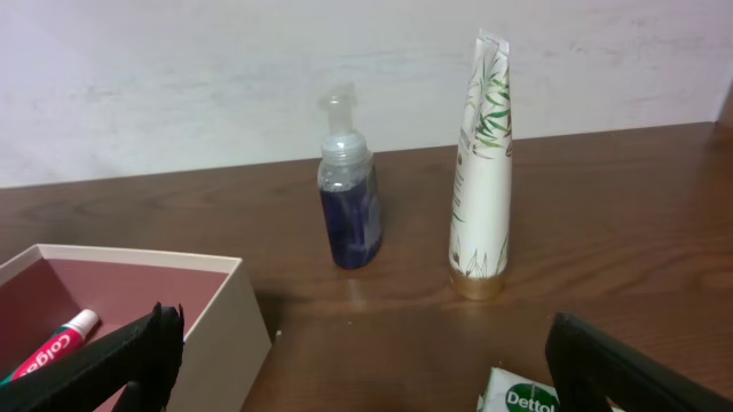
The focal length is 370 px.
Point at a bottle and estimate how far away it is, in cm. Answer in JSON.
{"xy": [347, 176], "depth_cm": 32.6}
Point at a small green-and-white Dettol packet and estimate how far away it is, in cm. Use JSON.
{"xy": [515, 394], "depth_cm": 21.6}
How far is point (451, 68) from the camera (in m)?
0.529
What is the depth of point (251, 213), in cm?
48.7
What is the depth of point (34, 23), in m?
0.497
